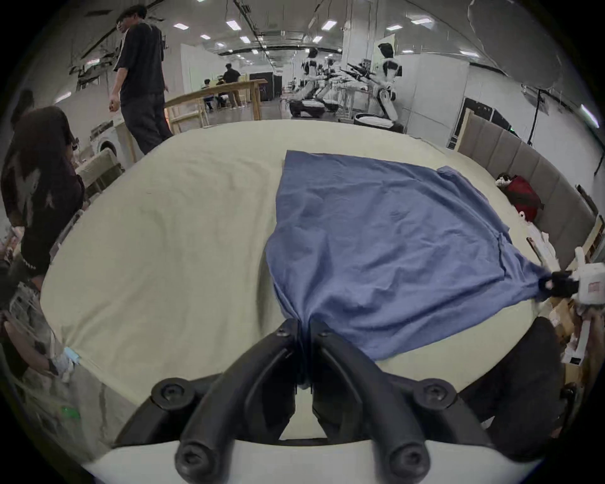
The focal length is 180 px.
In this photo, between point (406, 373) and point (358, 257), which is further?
point (358, 257)

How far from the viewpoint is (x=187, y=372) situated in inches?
5.24

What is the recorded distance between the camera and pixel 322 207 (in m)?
0.29

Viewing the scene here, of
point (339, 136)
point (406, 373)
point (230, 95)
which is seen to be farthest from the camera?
point (230, 95)

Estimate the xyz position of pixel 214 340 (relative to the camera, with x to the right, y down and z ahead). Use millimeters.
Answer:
(-96, 107, 161)

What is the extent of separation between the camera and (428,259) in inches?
8.22

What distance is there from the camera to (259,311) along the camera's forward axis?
0.611 feet

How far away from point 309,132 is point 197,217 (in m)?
0.60

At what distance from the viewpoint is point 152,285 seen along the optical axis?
7.54 inches

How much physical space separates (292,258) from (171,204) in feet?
0.97

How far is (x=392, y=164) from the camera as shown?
0.41m

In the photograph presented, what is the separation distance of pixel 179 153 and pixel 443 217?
86.7 centimetres

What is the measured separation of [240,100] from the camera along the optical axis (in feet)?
14.23

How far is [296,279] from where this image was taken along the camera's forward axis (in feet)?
0.66

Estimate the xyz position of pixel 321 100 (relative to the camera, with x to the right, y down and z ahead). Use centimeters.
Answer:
(44.4, -334.4, 335.1)

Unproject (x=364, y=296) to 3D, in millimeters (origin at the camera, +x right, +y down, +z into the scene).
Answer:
(64, 55, 174)

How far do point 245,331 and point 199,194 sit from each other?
0.29 m

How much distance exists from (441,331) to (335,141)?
2.073ft

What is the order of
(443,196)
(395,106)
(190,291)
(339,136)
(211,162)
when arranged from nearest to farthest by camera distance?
1. (190,291)
2. (443,196)
3. (211,162)
4. (339,136)
5. (395,106)

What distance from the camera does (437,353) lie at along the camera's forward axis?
13.9cm

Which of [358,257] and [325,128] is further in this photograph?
[325,128]

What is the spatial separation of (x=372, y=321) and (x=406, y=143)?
0.90m

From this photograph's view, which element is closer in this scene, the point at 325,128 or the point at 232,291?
the point at 232,291
